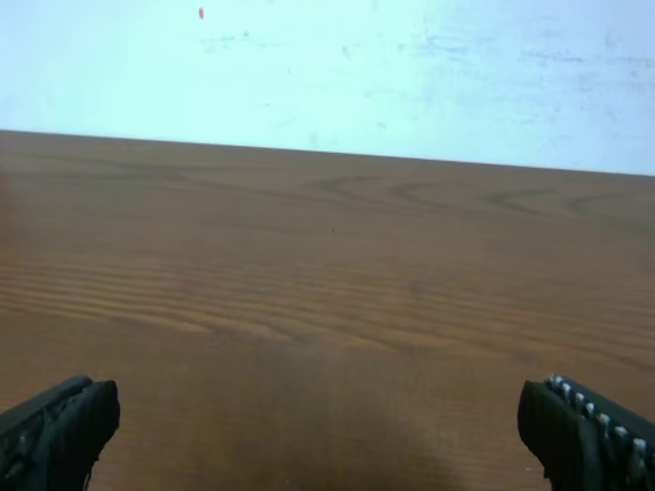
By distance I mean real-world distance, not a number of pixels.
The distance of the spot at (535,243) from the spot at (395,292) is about 17.5 cm.
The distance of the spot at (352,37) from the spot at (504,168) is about 26.3 cm.
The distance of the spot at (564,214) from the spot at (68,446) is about 53.0 cm.
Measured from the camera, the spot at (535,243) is 45.0 cm away.
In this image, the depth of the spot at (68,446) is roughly 7.9 cm.
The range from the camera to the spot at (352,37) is 53.0 cm.
